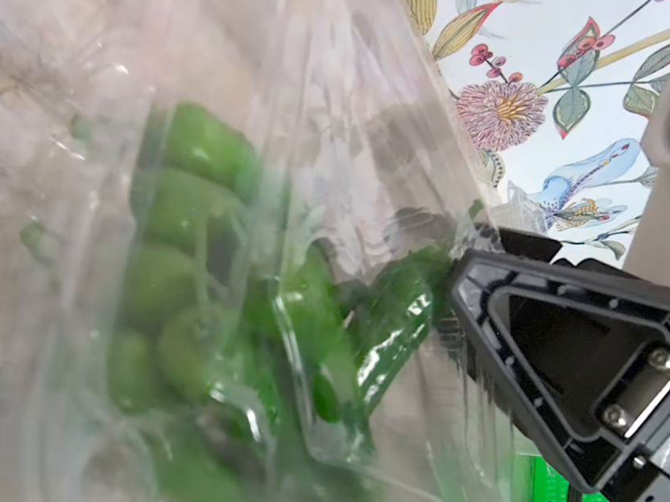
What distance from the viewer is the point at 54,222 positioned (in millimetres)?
122

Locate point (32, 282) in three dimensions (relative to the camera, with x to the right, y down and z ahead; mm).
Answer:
(-68, 7, 114)

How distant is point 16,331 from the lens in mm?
108

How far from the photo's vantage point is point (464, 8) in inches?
16.93

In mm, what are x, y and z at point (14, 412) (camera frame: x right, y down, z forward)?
(-67, 32, 104)

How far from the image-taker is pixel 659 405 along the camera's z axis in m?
0.163

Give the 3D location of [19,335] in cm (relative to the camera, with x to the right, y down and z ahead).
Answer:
(-6.8, 1.7, 10.8)

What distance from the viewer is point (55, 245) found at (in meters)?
0.121

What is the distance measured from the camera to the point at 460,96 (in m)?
0.503

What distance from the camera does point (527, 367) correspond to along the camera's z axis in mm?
165

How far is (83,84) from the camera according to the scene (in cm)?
13.8

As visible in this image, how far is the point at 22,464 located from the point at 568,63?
1.567 feet

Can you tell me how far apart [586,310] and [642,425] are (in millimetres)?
34

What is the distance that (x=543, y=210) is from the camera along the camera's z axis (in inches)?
25.52
